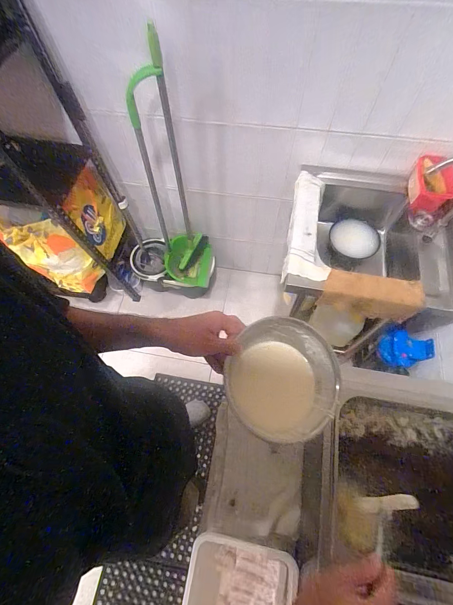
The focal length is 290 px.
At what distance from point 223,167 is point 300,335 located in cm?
86.9

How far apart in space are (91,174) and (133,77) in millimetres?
486

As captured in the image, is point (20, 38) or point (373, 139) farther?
point (373, 139)

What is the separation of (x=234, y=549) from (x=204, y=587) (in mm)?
105

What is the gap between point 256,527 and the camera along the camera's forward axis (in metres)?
0.587

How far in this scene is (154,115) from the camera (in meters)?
0.977

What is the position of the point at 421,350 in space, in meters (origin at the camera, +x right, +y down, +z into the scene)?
(0.682, 0.167, 1.003)

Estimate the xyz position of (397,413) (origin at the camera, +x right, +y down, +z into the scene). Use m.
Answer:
(0.336, 0.217, 0.561)

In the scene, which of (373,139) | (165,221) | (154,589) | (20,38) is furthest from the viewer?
(165,221)

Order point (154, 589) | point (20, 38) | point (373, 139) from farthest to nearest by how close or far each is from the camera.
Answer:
point (373, 139) > point (20, 38) > point (154, 589)

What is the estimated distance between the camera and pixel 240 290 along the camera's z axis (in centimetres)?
186.3

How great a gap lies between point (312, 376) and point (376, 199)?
82.1cm

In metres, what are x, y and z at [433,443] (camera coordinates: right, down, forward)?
(0.391, 0.267, 0.543)

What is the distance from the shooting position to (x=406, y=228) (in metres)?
1.109

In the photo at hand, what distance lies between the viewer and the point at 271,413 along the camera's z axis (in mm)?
529

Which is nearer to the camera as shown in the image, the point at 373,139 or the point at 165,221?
the point at 373,139

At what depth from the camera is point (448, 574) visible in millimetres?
443

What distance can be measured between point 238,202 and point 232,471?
3.449 ft

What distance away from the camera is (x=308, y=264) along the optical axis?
0.874 metres

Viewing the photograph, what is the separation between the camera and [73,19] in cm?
77.9

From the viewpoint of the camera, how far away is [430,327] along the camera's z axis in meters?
0.989

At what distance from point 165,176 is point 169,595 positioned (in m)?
1.273

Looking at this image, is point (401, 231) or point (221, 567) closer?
point (221, 567)
